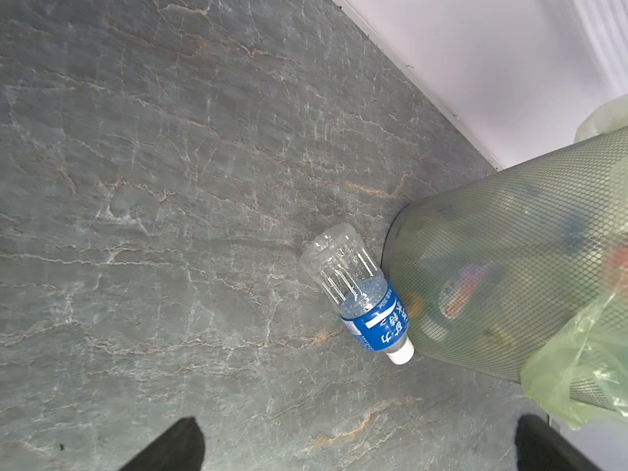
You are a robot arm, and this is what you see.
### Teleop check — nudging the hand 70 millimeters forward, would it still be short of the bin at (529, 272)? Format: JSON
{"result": true}

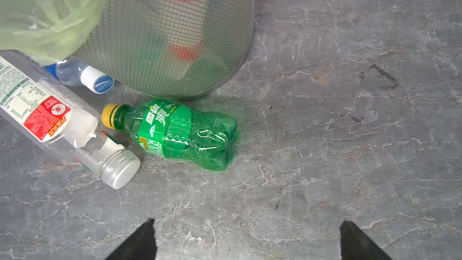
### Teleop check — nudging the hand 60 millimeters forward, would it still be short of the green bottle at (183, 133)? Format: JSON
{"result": true}

